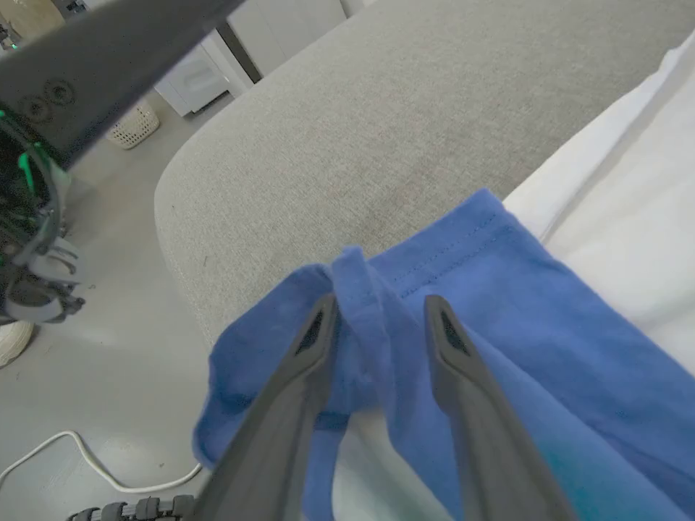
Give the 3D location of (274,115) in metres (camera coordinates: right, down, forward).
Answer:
(-0.066, -0.131, 0.328)

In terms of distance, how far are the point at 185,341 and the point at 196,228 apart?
1.900 ft

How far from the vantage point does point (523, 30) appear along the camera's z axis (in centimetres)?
25.5

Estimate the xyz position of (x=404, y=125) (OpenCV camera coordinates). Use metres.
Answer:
(0.039, -0.093, 0.242)

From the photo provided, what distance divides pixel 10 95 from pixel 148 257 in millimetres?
1047

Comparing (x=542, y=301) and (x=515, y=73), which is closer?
(x=542, y=301)

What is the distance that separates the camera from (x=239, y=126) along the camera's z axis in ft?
1.128

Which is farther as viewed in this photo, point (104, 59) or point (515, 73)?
point (515, 73)

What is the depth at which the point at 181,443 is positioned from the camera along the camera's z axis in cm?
65.6

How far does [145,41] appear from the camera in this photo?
4.14 inches

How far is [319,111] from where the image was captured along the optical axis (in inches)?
11.79

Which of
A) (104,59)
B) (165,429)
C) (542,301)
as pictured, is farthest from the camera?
(165,429)

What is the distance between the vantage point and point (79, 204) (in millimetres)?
1429

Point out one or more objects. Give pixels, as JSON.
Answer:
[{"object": "basket", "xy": [132, 124]}, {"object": "white cable", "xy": [89, 459]}]

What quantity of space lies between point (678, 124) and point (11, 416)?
129.6 centimetres

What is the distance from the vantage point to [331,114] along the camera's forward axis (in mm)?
289

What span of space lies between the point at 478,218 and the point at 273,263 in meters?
0.125

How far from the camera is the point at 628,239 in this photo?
0.134 meters
